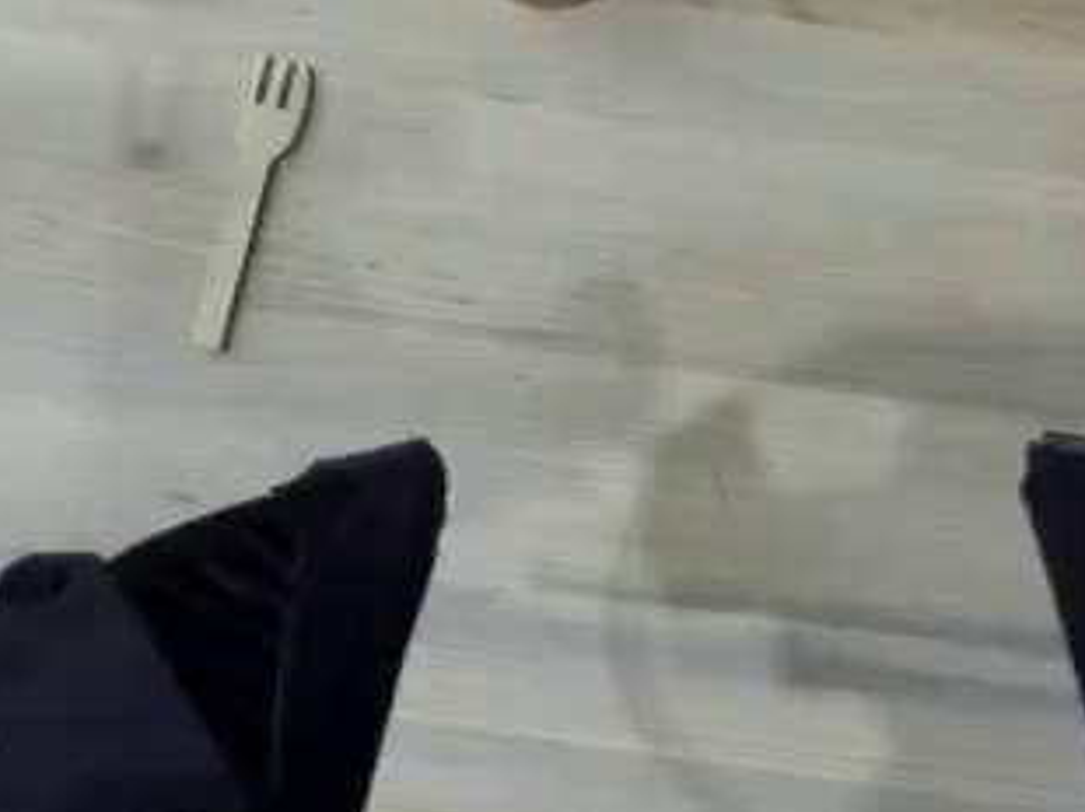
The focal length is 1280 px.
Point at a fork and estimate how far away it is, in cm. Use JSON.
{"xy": [278, 103], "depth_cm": 48.5}
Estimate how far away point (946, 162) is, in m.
0.486
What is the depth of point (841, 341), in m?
0.486
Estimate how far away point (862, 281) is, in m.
0.486
